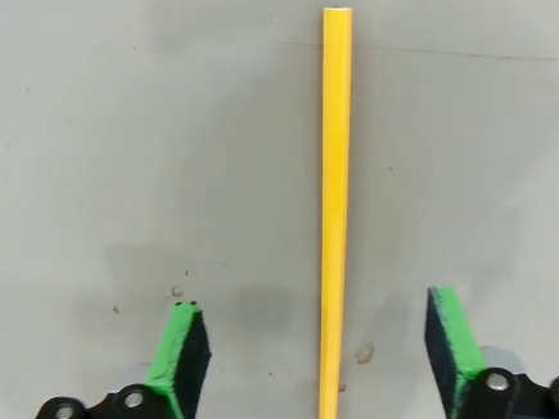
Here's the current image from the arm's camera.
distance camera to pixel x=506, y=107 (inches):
5
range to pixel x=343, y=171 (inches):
5
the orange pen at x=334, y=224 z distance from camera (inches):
6
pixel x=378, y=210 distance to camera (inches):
6
